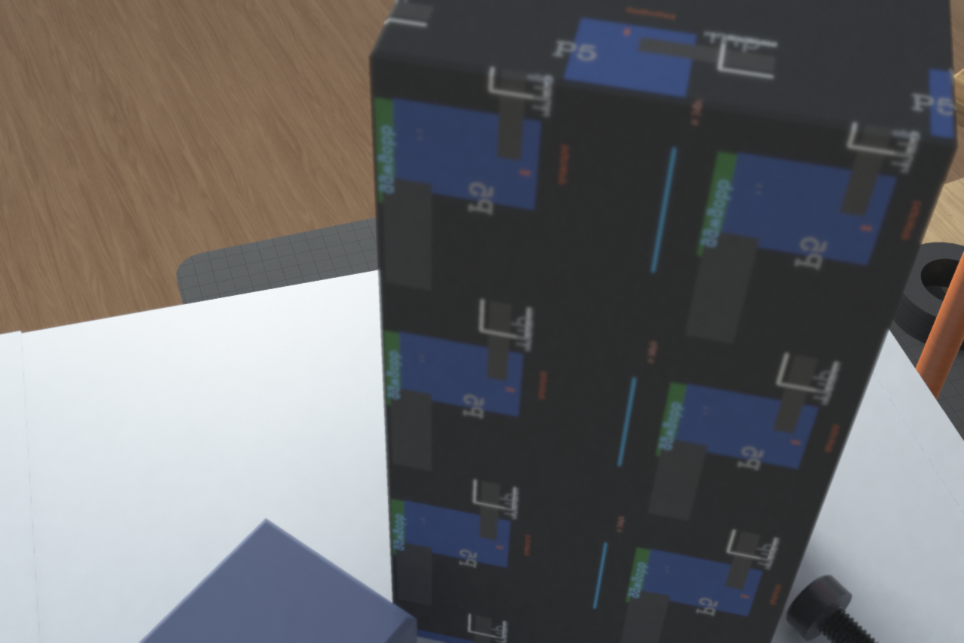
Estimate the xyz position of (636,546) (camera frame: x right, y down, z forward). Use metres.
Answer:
(0.031, 0.045, 0.259)

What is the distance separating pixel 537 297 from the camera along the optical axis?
0.214 m

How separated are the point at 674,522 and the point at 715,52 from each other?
0.327 ft

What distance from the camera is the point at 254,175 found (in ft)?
6.720

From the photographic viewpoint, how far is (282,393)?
1.162 feet

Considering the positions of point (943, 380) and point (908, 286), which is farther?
point (908, 286)

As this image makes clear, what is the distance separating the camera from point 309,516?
0.327 metres

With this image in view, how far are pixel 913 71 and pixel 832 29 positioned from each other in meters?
0.014

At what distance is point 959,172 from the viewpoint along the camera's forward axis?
6.893 feet

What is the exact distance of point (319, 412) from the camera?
35.0 centimetres

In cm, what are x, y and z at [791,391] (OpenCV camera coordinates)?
(5.2, 1.2, 21.7)

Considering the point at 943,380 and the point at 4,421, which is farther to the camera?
the point at 943,380

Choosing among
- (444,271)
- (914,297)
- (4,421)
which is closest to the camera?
(444,271)

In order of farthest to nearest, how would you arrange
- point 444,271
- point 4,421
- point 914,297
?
point 914,297 > point 4,421 > point 444,271

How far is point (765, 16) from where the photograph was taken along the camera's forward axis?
195 millimetres

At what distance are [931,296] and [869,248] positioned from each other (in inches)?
18.26

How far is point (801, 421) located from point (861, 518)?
0.399 ft

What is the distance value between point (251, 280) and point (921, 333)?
32.9cm

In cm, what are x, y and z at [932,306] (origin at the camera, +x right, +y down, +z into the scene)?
(21.5, -0.7, 62.3)

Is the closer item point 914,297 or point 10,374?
point 10,374

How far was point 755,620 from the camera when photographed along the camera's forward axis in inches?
10.58

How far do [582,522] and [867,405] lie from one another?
0.133 m

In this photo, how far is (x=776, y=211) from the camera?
7.51 inches
